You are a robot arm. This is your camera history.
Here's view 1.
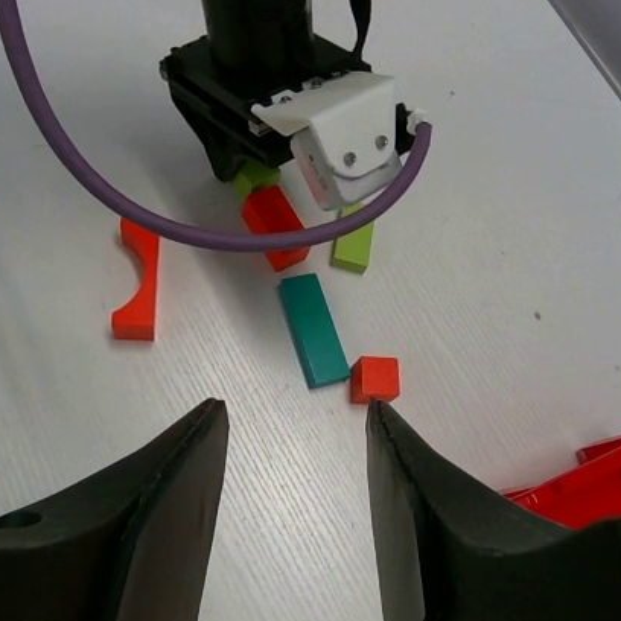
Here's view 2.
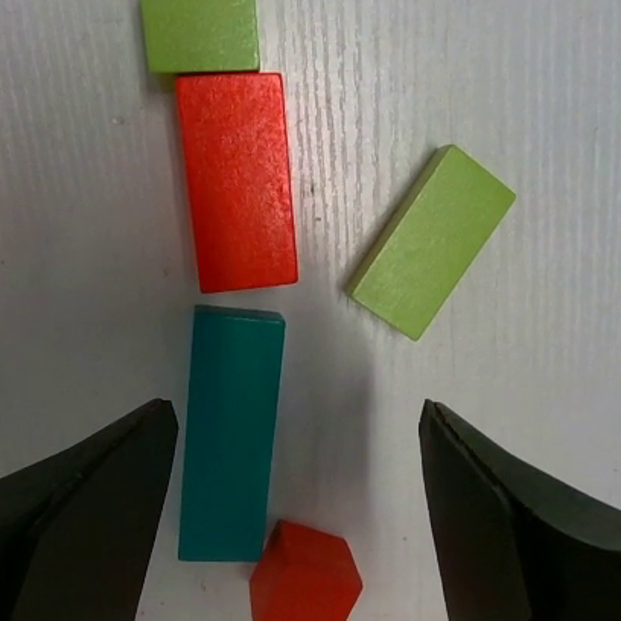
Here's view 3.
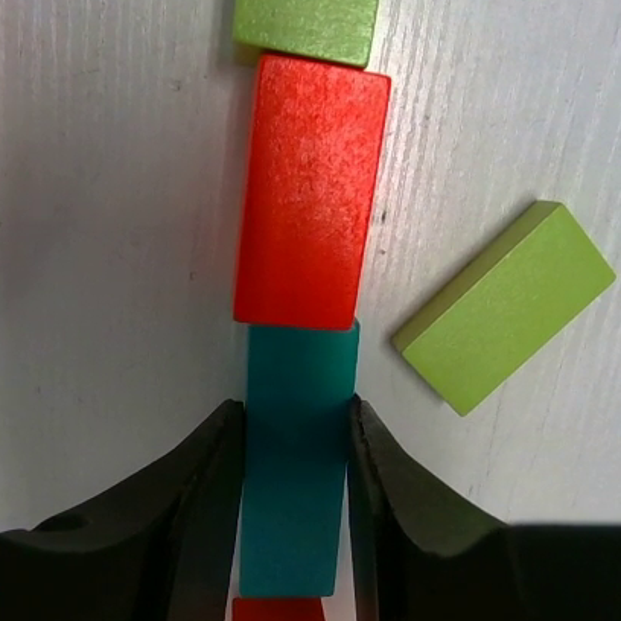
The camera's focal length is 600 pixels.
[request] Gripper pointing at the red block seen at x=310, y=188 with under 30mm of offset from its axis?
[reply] no
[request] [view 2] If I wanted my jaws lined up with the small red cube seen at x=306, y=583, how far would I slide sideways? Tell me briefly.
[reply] Roughly 2mm right.
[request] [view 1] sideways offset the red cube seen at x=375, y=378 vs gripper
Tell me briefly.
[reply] Something like 39mm right.
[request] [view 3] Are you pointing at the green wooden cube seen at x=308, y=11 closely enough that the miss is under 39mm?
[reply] no
